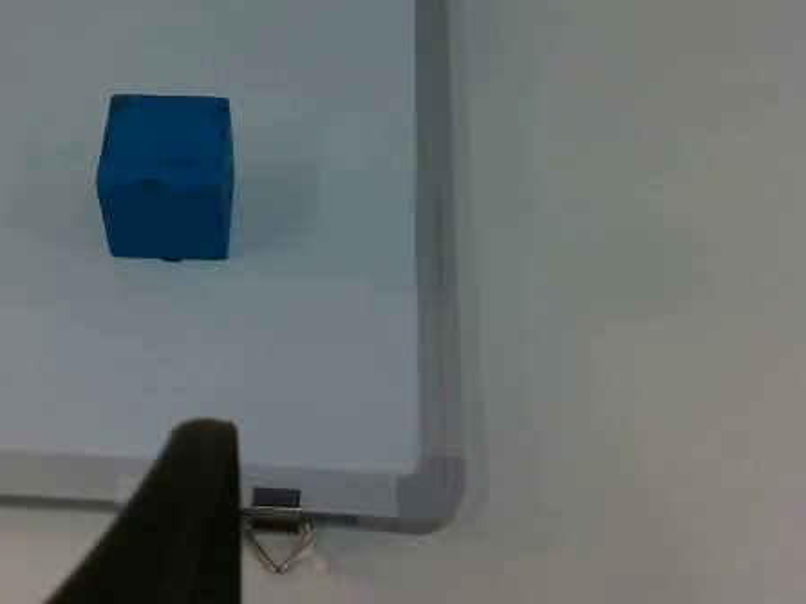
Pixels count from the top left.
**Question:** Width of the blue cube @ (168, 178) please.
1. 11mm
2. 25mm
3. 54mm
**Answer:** 3

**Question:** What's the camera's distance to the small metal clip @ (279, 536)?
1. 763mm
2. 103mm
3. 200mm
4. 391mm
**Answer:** 4

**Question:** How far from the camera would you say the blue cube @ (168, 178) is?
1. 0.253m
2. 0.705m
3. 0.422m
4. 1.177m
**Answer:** 3

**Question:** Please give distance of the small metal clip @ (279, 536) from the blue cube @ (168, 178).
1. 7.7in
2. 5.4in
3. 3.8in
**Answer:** 2

